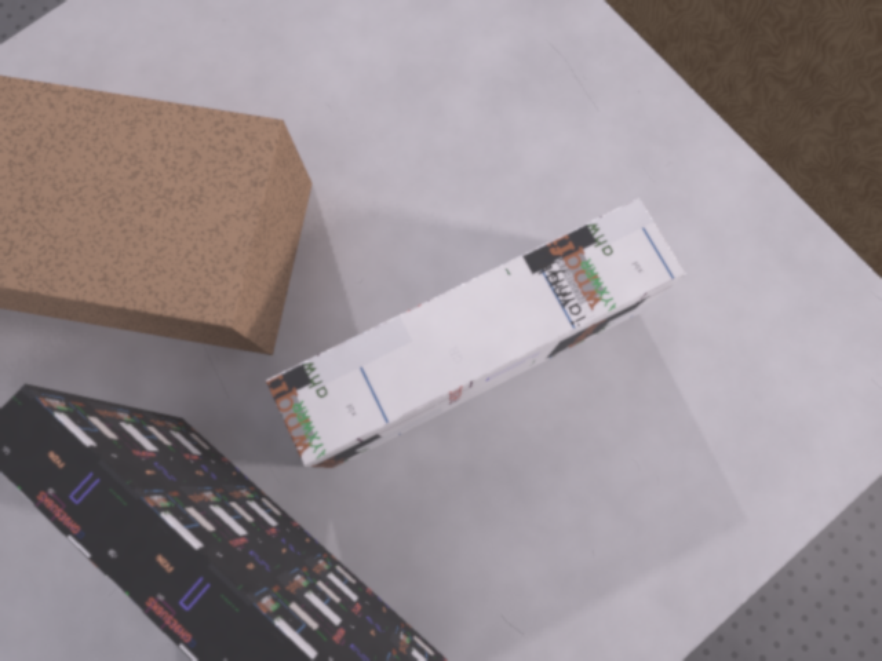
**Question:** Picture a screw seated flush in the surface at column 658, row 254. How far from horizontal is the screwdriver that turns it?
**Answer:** 90 deg

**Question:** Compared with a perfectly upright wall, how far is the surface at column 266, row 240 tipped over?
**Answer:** 0 deg

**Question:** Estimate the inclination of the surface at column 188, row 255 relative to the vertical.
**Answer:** 90 deg

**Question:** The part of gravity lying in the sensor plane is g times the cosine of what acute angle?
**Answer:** 78 deg

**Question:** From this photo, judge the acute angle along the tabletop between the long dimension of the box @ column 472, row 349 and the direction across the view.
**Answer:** 27 deg

